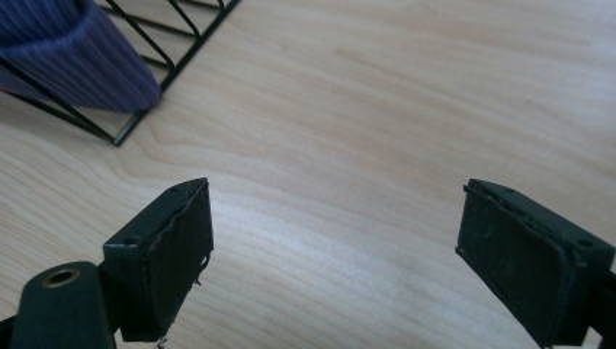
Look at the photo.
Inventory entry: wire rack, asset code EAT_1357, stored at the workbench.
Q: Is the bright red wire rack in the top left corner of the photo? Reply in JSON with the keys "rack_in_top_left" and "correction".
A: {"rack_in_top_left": true, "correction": "The wire rack is black, not bright red."}
Q: Say whether the beanie at (69, 54) is located less than 29 centimetres from the camera that shot this.
A: Yes
Q: please estimate depth for point (112, 253)
A: Approx. 6.2 centimetres
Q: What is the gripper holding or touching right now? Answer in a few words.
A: Nothing, it's empty
Q: Compute the depth difference, point (87, 210) minus point (300, 274).
A: Approx. 2.7 centimetres
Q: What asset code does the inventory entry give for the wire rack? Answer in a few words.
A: EAT_1357
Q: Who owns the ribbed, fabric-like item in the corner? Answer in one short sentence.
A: I can't tell who owns it from a photo.
